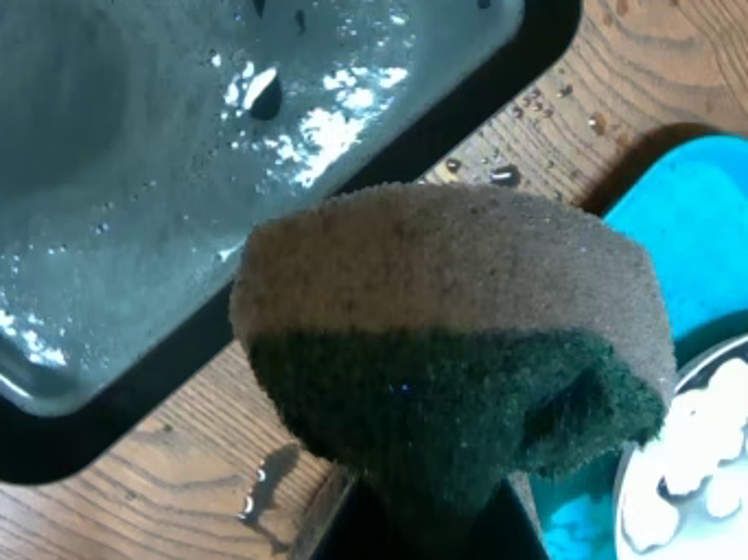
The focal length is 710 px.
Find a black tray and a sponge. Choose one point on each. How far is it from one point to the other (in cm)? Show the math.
Black tray: at (22, 445), depth ≈ 25.7 cm
Sponge: at (451, 322), depth ≈ 6.8 cm
Offset across the image ≈ 16.5 cm
Depth offset = 25.7 − 6.8 = 18.9 cm
Distance = √(offset across the image² + depth offset²) = √(16.5² + 18.9²) = 25.1 cm
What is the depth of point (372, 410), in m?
0.070
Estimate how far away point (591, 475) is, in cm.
36.5
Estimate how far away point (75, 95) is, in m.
0.245
